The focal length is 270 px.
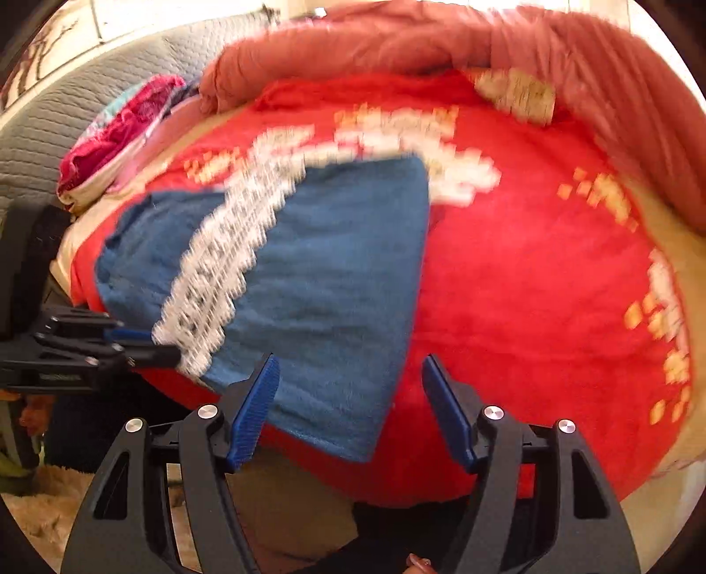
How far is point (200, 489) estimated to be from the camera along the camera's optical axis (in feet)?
0.137

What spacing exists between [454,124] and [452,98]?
141mm

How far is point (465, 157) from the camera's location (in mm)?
271

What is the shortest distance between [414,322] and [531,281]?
87mm

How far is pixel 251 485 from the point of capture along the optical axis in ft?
1.567

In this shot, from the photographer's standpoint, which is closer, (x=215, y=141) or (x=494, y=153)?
(x=494, y=153)

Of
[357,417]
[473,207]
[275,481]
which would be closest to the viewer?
[357,417]

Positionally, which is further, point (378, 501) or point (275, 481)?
point (275, 481)

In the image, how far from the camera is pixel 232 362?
14.6 centimetres

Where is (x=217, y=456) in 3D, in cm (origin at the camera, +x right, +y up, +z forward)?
(-3.6, -4.5, 5.7)

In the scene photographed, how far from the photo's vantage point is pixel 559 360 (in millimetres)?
118

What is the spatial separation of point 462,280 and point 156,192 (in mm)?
316

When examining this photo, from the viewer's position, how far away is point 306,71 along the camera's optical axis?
519 millimetres

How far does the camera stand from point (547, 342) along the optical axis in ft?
0.409

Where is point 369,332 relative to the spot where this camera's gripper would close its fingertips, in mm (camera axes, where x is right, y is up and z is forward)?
(9, 14, 12)

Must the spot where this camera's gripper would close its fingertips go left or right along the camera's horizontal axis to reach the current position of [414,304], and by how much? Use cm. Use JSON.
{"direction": "right", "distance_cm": 3.4}

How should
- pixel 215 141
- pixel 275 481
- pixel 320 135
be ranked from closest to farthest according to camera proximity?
pixel 320 135, pixel 215 141, pixel 275 481

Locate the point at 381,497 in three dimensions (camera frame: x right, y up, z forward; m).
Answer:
(0.021, -0.143, 0.146)

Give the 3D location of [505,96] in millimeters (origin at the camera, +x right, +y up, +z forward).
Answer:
(273, 341, 325)

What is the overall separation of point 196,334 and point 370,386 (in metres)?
0.115

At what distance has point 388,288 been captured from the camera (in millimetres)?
150

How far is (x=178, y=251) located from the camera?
20.7cm

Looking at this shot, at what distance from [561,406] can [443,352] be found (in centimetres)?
7.9

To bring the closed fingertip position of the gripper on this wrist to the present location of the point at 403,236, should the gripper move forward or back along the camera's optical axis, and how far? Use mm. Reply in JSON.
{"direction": "forward", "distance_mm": 36}

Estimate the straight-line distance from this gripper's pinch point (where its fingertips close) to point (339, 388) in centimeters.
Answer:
1.5

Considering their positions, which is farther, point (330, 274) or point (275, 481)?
point (275, 481)

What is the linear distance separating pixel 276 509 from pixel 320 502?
0.346 ft
